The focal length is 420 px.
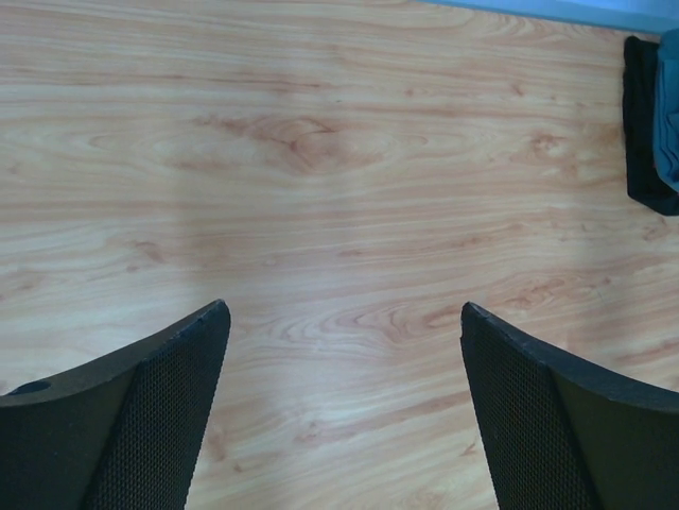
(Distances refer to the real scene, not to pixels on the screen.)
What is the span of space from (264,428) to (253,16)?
0.38m

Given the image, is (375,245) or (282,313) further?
(375,245)

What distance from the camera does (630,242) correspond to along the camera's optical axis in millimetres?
568

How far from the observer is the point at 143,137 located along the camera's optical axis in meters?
0.35

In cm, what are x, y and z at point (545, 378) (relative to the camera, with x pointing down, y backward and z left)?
(2.5, -8.6, -4.2)

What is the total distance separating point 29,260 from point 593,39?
67.4 cm

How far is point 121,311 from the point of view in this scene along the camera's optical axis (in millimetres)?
342

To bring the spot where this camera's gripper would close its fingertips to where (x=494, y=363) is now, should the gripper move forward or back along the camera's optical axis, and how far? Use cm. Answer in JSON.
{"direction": "back", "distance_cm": 3.4}

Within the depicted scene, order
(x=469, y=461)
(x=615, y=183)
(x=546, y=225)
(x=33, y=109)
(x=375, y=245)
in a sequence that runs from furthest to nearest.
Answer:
1. (x=615, y=183)
2. (x=546, y=225)
3. (x=469, y=461)
4. (x=375, y=245)
5. (x=33, y=109)

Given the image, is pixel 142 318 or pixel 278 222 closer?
pixel 142 318

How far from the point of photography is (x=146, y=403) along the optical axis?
0.292 feet

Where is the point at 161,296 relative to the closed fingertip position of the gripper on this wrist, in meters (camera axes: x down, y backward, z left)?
(0.013, -0.204, 0.157)

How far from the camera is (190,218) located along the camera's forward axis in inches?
14.19

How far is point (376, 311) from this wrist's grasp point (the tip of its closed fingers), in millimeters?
282

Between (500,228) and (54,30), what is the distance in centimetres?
46.4

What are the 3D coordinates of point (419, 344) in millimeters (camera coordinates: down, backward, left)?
(93, -447, -79)

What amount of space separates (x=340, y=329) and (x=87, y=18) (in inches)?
13.49

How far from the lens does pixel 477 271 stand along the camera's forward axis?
1.553 ft

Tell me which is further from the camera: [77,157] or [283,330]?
[283,330]

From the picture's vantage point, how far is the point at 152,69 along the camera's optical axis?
0.35m

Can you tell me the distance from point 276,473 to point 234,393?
90 mm

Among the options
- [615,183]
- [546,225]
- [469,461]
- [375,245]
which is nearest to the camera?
[375,245]

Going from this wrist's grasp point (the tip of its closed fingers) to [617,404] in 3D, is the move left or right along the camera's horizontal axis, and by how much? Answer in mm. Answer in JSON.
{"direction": "right", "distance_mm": 44}

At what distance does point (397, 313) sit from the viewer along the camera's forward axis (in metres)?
0.44

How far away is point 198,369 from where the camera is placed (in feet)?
0.39

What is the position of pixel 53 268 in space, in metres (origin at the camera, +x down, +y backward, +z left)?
(0.008, -0.324, 0.232)

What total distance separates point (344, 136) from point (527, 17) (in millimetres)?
294
